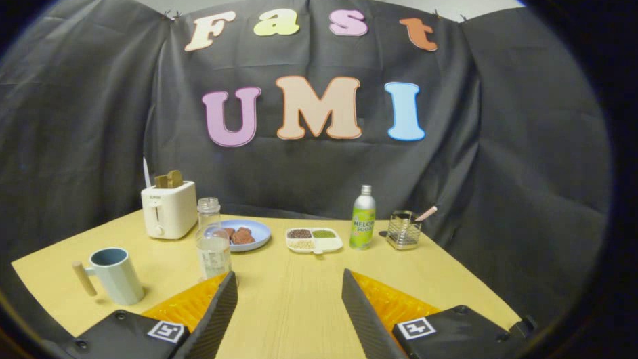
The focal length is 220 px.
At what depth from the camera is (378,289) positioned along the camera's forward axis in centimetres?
11.2

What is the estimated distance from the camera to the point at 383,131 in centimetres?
84.4

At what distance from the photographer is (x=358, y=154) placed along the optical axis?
0.874 m

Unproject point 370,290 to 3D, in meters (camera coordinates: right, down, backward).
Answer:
(0.032, 0.073, -0.111)

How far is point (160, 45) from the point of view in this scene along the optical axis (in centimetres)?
85.0

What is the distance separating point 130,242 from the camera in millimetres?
453

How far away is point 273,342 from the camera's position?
0.727 feet

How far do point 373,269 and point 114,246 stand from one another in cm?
71.6

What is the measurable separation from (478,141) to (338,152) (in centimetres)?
60.8

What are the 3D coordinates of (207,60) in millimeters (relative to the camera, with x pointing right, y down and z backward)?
(-550, -720, -884)

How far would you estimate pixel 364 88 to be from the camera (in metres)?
0.826

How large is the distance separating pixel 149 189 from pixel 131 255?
0.237 metres

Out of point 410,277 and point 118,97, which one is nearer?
point 410,277

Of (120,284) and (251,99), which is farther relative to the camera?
(251,99)

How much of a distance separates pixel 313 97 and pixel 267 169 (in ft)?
1.313

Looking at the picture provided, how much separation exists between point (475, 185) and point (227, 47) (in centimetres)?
134.8

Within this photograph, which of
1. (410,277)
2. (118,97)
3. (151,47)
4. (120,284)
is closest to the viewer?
(120,284)

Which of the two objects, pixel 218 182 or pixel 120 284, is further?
pixel 218 182

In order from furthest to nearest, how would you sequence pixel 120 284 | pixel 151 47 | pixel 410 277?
pixel 151 47
pixel 410 277
pixel 120 284

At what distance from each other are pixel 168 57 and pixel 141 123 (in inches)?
19.18

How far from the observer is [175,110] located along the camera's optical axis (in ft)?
3.067

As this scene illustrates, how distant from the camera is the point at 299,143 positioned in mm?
897

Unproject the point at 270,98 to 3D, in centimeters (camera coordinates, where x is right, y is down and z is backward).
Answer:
(-19.9, -40.2, -88.1)
